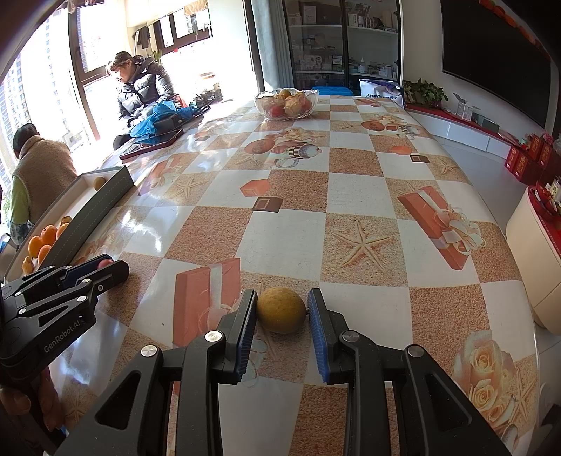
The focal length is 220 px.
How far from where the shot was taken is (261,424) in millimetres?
81

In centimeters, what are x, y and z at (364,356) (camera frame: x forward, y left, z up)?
(6.3, -2.8, -4.0)

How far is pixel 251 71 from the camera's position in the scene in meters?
1.172

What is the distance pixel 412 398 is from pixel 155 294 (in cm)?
16.6

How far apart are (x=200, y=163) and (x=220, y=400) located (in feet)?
0.903

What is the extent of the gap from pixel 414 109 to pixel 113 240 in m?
2.055

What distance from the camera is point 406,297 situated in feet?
0.393

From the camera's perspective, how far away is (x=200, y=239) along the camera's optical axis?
0.173 meters

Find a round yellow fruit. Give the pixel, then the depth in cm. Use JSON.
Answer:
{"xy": [281, 309], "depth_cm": 10.4}

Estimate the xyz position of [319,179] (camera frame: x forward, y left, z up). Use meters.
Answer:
(0.213, -0.038, 0.062)

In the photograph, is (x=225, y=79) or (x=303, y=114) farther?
(x=225, y=79)

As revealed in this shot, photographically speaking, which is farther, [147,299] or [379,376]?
[147,299]

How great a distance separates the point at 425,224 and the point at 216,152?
283 mm

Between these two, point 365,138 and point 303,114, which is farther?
point 303,114

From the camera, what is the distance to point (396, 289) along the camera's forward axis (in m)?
0.125

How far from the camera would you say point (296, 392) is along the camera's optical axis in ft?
0.305

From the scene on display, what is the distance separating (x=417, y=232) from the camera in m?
0.153

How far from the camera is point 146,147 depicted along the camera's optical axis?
1.215ft
